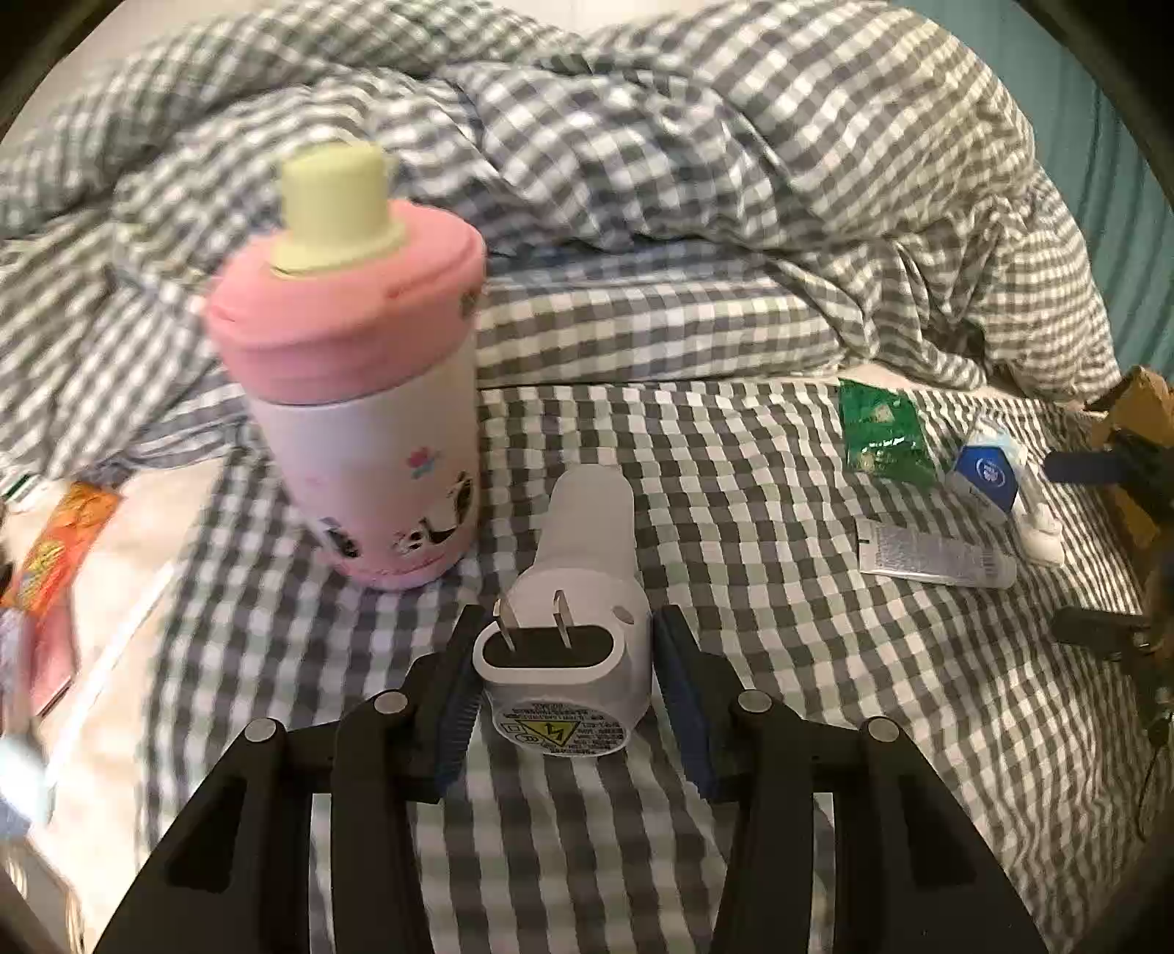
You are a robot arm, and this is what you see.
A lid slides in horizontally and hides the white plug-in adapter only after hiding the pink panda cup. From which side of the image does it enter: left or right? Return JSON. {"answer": "left"}
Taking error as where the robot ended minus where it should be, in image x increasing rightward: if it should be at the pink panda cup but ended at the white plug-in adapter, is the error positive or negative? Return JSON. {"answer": "positive"}
